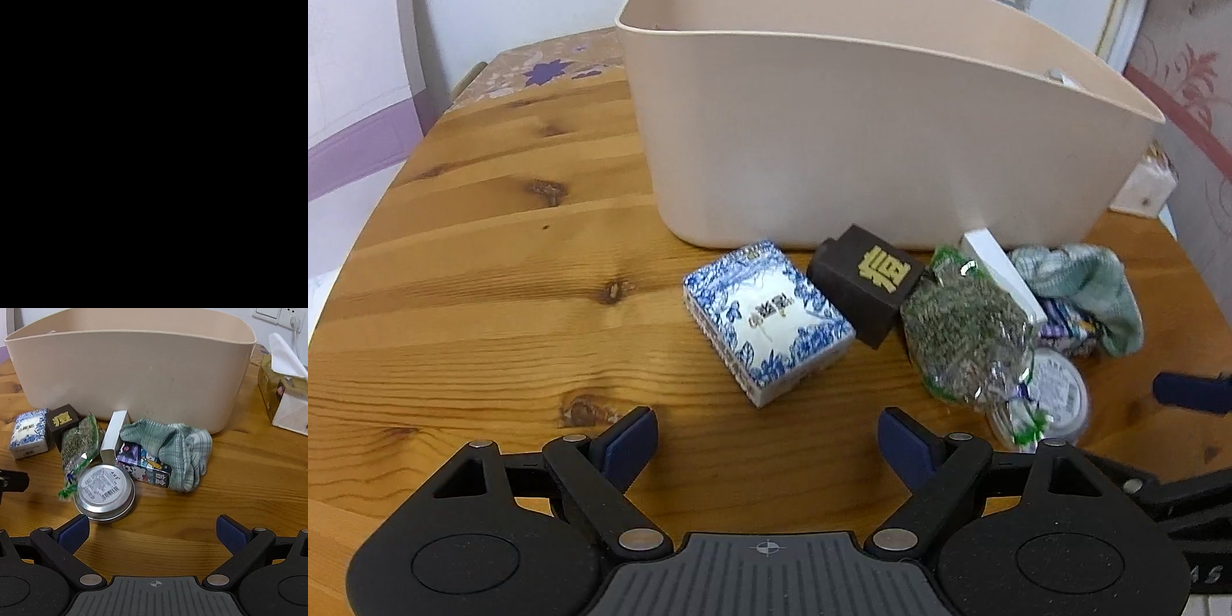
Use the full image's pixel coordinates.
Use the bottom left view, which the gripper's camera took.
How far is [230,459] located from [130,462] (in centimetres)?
10.8

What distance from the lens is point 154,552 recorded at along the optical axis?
158mm

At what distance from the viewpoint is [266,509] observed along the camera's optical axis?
183 mm

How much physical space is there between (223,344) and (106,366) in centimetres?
10.5

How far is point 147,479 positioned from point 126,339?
0.408 feet

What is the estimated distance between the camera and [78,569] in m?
0.062

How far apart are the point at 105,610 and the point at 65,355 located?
0.207m

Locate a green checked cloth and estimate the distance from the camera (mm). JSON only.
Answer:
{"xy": [175, 446], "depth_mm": 164}

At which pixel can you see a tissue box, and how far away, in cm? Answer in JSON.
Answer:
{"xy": [296, 400], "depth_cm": 22.6}

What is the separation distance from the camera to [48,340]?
0.165 m

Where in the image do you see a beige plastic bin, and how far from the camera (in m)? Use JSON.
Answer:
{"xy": [135, 371], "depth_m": 0.181}

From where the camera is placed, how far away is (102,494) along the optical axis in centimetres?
16.8

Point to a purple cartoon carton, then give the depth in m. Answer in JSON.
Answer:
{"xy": [143, 463], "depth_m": 0.185}

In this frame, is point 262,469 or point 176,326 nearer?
point 262,469

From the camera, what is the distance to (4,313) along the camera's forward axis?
18.09 inches

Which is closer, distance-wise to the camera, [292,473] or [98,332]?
[98,332]

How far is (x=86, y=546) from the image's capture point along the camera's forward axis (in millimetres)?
158

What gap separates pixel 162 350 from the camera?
0.159m

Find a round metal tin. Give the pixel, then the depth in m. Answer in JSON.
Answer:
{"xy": [106, 492], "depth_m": 0.169}

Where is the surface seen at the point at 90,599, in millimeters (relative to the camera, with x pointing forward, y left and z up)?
(47, 17, -37)

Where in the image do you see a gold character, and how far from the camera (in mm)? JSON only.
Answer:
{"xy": [63, 419], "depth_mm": 213}

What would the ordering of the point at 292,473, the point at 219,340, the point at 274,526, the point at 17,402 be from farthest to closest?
the point at 17,402 → the point at 292,473 → the point at 274,526 → the point at 219,340

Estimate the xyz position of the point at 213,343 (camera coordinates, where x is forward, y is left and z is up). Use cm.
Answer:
(14.6, -4.6, 9.3)
